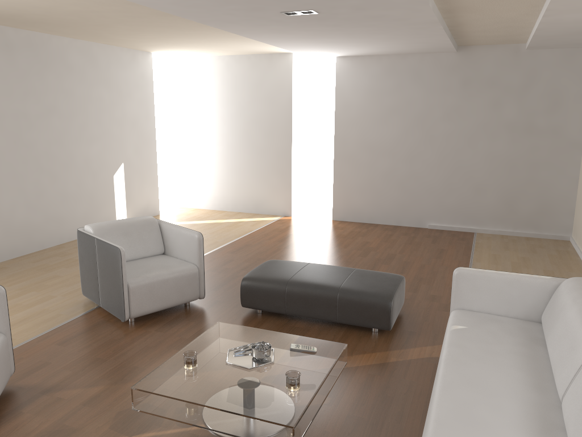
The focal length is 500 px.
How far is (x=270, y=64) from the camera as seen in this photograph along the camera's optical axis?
26.2 feet

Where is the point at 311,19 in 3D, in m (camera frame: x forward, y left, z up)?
(4.56, -0.18, 1.80)

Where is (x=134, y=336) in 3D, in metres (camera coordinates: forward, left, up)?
(3.85, 1.20, -0.90)

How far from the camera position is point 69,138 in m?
6.52

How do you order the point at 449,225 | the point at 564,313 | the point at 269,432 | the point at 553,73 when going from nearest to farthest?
the point at 269,432
the point at 564,313
the point at 553,73
the point at 449,225

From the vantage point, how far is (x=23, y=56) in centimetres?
579

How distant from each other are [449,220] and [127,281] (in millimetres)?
5020

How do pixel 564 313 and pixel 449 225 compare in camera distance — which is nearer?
pixel 564 313

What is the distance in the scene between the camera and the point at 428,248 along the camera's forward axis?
6431 millimetres

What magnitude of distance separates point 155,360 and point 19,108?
12.7 feet

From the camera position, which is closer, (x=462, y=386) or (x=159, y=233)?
(x=462, y=386)

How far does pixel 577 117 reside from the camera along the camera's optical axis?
6.58 meters

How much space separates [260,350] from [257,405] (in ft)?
1.50

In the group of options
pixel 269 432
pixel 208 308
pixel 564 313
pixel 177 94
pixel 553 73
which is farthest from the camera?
pixel 177 94

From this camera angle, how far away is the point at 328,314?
157 inches

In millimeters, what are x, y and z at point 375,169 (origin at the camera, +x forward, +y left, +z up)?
(7676, -1294, 749)

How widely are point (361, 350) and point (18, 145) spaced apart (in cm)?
462

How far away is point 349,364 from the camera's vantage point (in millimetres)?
3445

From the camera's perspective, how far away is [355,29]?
5.14 metres

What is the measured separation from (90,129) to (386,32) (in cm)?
410

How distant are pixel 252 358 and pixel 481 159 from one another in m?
5.37

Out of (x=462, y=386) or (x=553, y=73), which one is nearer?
(x=462, y=386)

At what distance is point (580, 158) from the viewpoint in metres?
6.65
